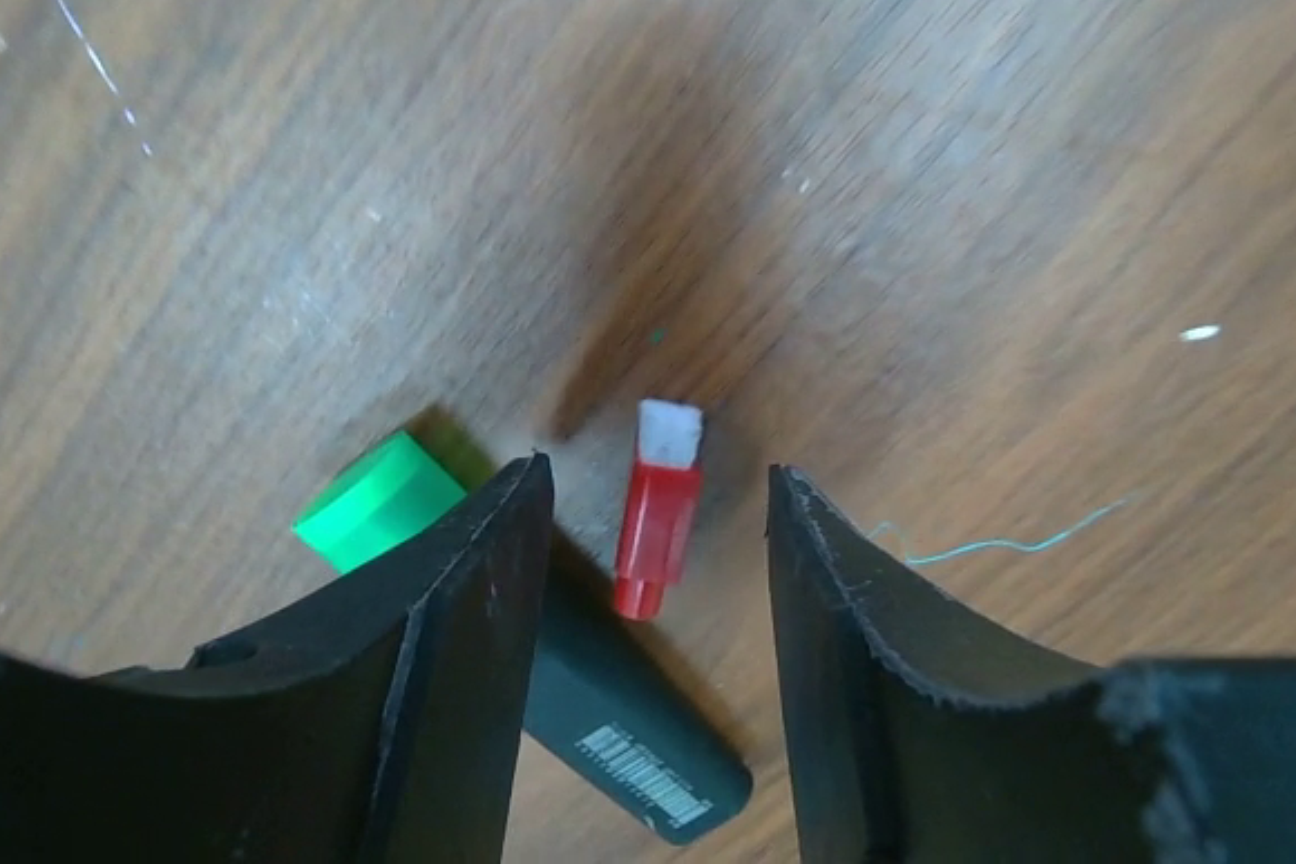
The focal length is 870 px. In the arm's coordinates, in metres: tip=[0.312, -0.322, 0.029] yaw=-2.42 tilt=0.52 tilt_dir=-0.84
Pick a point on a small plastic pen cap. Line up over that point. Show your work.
Small plastic pen cap: pixel (660, 512)
Where the gripper would land: (658, 460)
Offset right in the image ≈ 0.001 m
Offset up in the image ≈ -0.008 m
Image right, in the arm's axes = (cos(yaw), sin(yaw)) = (cos(-2.42), sin(-2.42)) = (-0.751, -0.661)
Image up, in the arm's axes = (-sin(yaw), cos(yaw)) = (0.661, -0.751)
Move = offset right * image right + offset up * image up = 0.001 * (-0.751, -0.661) + (-0.008) * (0.661, -0.751) = (-0.006, 0.005) m
New position = tip + move = (0.312, -0.322) + (-0.006, 0.005) = (0.306, -0.317) m
Length of the move = sqrt((-0.006)^2 + 0.005^2) = 0.008 m
Lined up before the move (within 0.02 m)? 0.008 < 0.02, so yes
